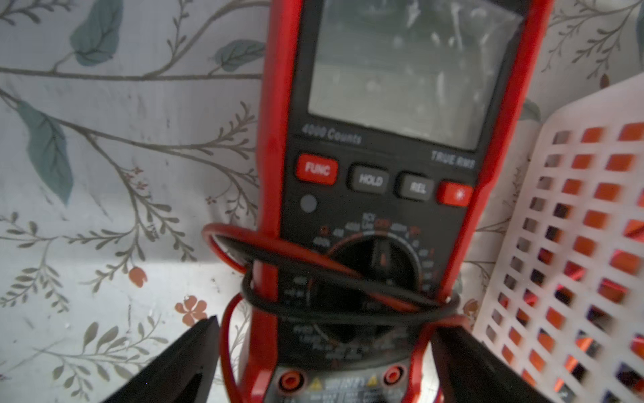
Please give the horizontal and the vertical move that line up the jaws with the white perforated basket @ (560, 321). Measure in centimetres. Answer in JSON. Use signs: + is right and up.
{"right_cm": 10.0, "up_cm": 0.3}
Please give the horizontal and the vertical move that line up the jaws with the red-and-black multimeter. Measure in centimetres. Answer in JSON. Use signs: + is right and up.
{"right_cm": 2.1, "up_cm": 8.6}
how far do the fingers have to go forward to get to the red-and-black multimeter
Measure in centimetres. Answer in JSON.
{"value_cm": 1.1}
